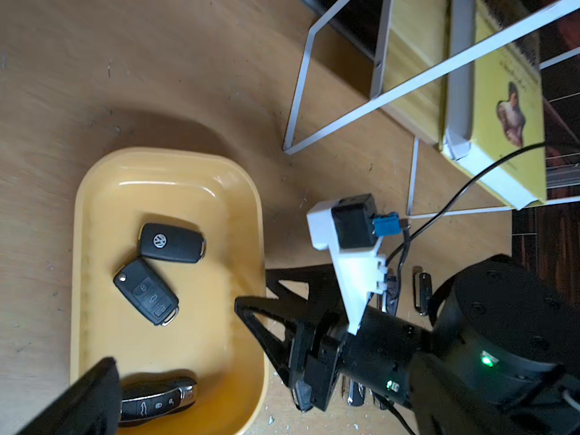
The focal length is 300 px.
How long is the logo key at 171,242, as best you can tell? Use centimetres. about 6.7cm
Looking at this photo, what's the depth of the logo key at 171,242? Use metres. about 0.310m
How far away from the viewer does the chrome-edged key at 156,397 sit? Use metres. about 0.283m
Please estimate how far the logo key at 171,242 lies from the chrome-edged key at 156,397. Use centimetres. about 13.6cm
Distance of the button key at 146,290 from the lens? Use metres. about 0.294m
